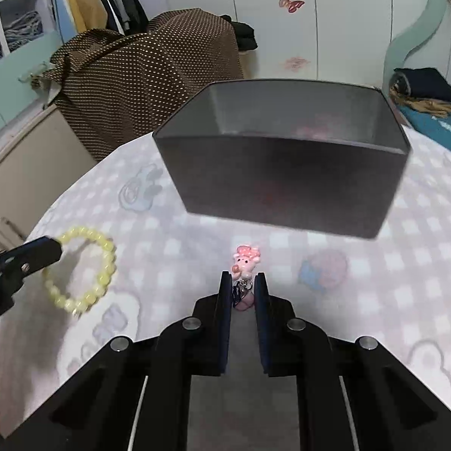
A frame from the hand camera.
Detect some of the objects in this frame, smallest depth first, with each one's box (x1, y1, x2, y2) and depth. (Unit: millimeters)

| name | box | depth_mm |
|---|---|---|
| gray metal box | [153, 79, 411, 238] | 101 |
| pink pig figurine | [231, 245, 260, 281] | 141 |
| brown polka dot cloth | [43, 8, 243, 160] | 512 |

